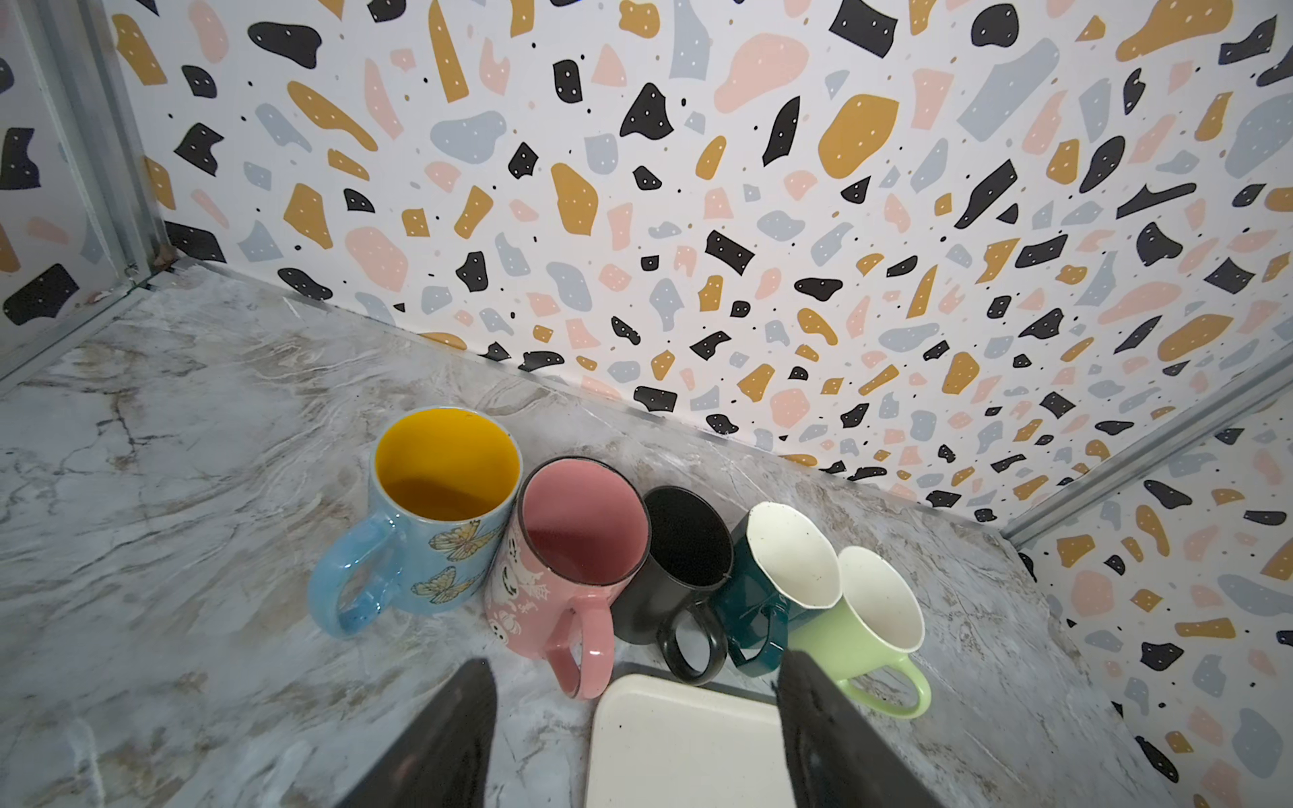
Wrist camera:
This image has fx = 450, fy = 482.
[request] Pushing the butterfly mug seen at <446, 458> leftward: does that bring it nearer the image centre?
(A) no
(B) yes
[reply] A
[request] Shifting the pink mug seen at <576, 543> which way, left or right in the camera view, would widen the horizontal gap between it and the green mug seen at <850, 635>?
(A) right
(B) left
[reply] B
[request] In a mirrored copy of the camera image, which side of the black mug seen at <684, 587> would the butterfly mug seen at <446, 458> appear on: left or right?
(A) right
(B) left
[reply] A
[request] If a gradient fades the image to black at its top edge, which of the black mug seen at <684, 587> or the butterfly mug seen at <446, 458> would be dimmed more?
(A) the black mug
(B) the butterfly mug
[reply] B
